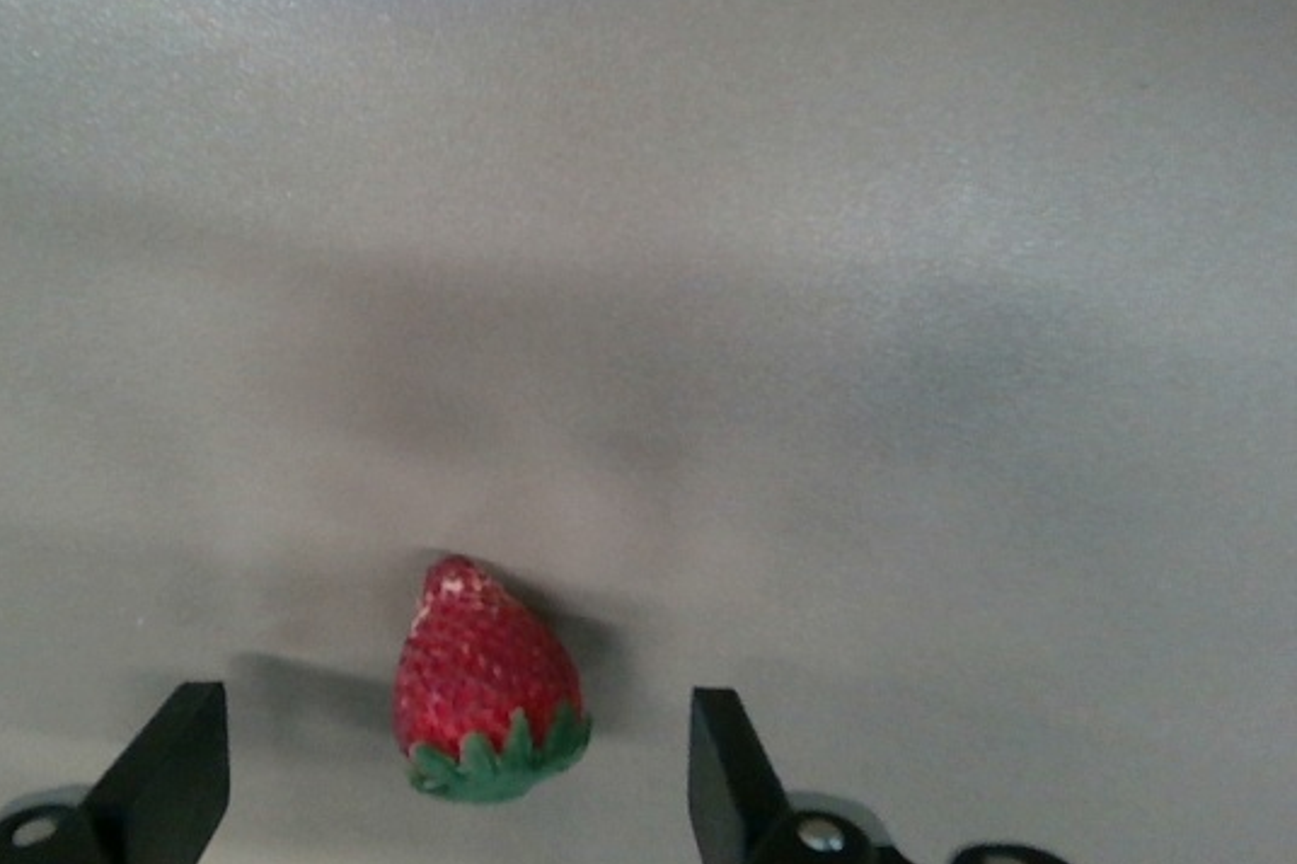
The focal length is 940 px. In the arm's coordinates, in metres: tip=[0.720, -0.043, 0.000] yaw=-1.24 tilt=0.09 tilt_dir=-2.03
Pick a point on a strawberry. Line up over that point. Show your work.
Strawberry: pixel (487, 690)
Where the gripper would land: (467, 719)
Gap right in the image ~ 0.004 m
Gap up in the image ~ 0.017 m
Image right, in the arm's axes = (cos(yaw), sin(yaw)) = (cos(-1.24), sin(-1.24)) = (0.325, -0.946)
Image up, in the arm's axes = (-sin(yaw), cos(yaw)) = (0.946, 0.325)
Move = gap right * image right + gap up * image up = 0.004 * (0.325, -0.946) + 0.017 * (0.946, 0.325) = (0.017, 0.002) m
Goal = tip + move = (0.720, -0.043) + (0.017, 0.002) = (0.737, -0.041) m
Distance to move = sqrt(0.017**2 + 0.002**2) = 0.017 m
Already lined up (within 0.02 m)? 0.017 < 0.02, so yes
